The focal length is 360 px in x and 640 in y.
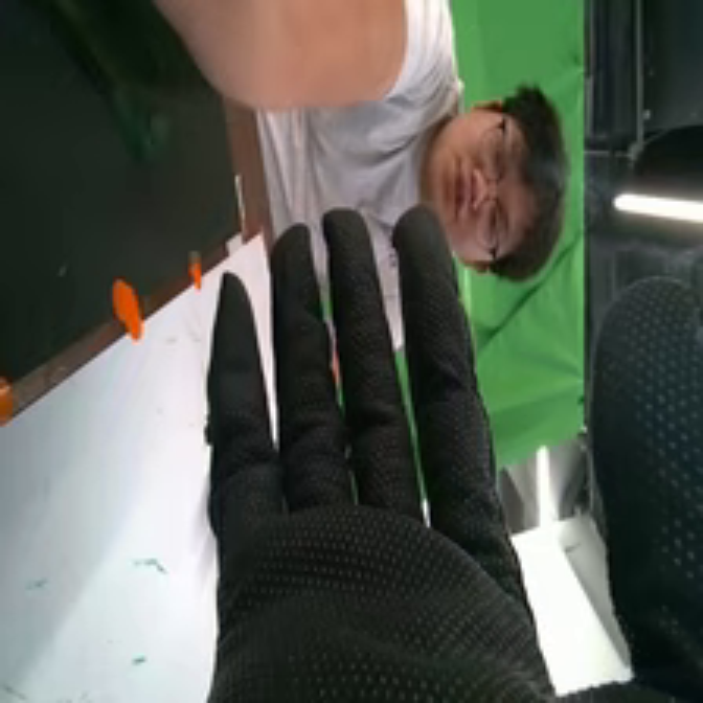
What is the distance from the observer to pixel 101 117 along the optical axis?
18.3 centimetres

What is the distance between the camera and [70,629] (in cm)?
13.7

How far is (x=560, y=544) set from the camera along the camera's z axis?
2.464 metres

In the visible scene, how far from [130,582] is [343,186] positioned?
50.7 cm

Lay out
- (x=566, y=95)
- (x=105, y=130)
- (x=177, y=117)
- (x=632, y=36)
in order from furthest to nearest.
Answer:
(x=632, y=36) > (x=566, y=95) > (x=177, y=117) > (x=105, y=130)

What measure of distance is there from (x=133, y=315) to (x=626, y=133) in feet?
7.735

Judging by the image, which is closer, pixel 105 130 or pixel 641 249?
pixel 105 130

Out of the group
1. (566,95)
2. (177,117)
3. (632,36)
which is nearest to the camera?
(177,117)

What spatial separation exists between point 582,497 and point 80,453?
294.6 cm

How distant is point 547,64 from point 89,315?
1.385 metres

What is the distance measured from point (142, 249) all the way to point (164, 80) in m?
0.088

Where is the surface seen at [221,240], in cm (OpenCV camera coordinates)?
(-11.7, -5.4, 31.0)

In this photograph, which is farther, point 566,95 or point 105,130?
point 566,95

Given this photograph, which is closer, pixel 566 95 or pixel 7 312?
pixel 7 312

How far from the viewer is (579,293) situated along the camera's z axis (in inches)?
49.72

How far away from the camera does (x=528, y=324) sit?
1282 millimetres

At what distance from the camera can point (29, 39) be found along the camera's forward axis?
148mm

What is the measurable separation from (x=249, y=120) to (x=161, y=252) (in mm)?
240

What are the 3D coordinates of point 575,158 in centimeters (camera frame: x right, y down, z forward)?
(75.7, -36.8, 120.6)

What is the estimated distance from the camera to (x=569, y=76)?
1.186 metres

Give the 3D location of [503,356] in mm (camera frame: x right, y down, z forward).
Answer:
(545, 14, 1299)

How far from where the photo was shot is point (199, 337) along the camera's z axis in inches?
10.12

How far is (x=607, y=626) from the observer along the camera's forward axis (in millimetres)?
2104
